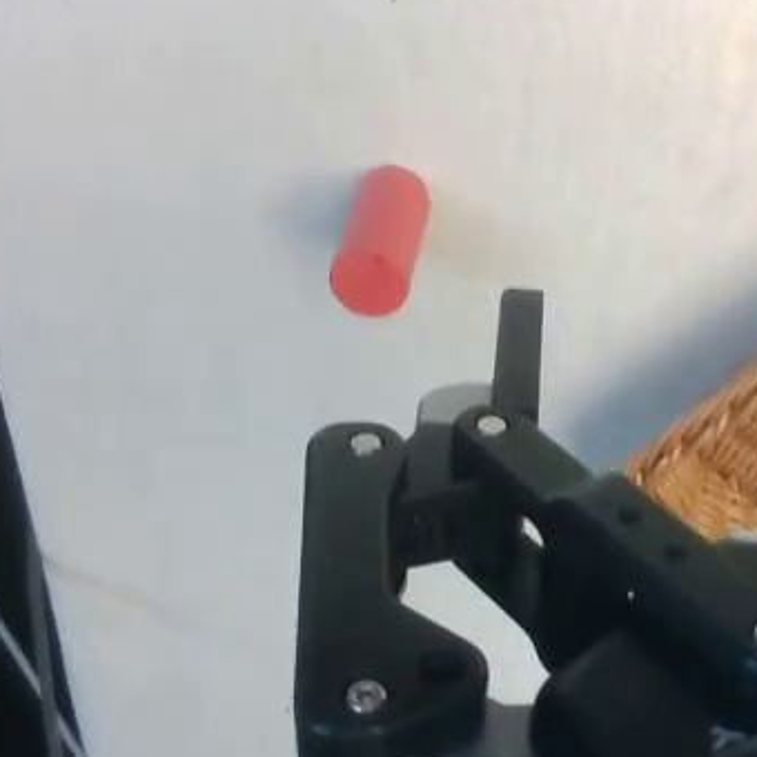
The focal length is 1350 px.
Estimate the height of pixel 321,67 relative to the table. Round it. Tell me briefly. Pixel 321,67 is 0.00 meters above the table.
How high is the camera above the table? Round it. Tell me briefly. The lens's height over the table is 0.48 meters.
